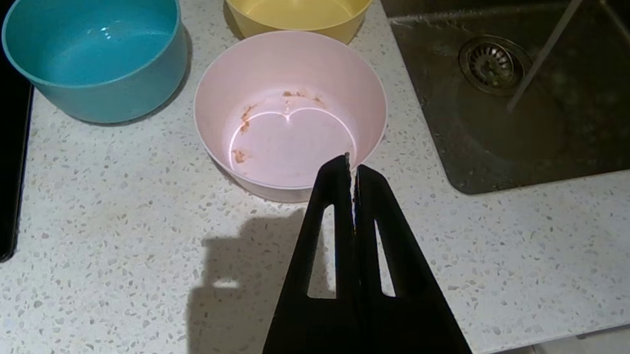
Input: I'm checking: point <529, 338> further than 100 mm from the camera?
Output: Yes.
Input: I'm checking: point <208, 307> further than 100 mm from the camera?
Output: Yes.
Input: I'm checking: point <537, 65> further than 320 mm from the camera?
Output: Yes.
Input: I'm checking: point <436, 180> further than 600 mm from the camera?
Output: No.
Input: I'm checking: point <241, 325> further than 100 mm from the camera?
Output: Yes.
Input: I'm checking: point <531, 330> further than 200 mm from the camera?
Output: Yes.
